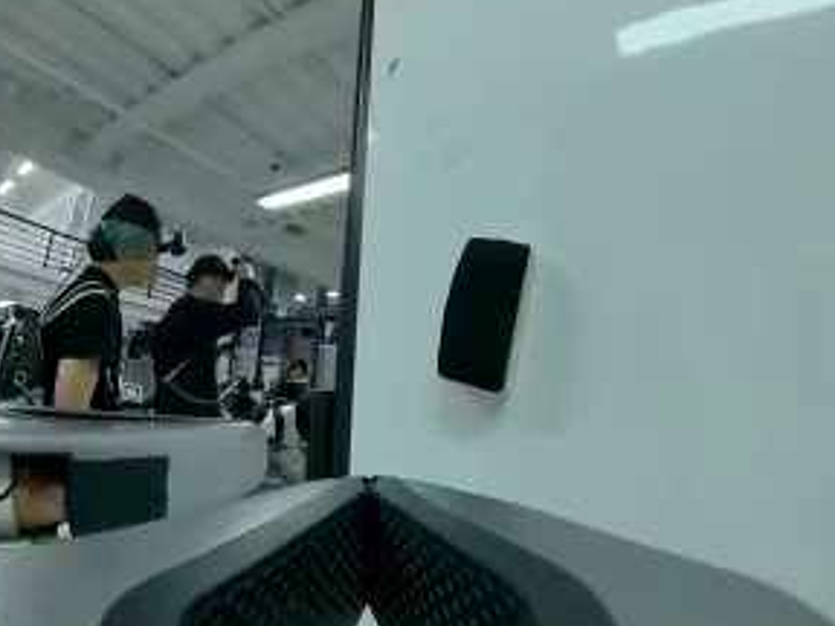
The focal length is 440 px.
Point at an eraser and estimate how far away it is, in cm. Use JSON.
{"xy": [479, 314], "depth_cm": 31.0}
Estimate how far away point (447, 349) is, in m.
0.314
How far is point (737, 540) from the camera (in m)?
0.193
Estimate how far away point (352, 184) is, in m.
0.418
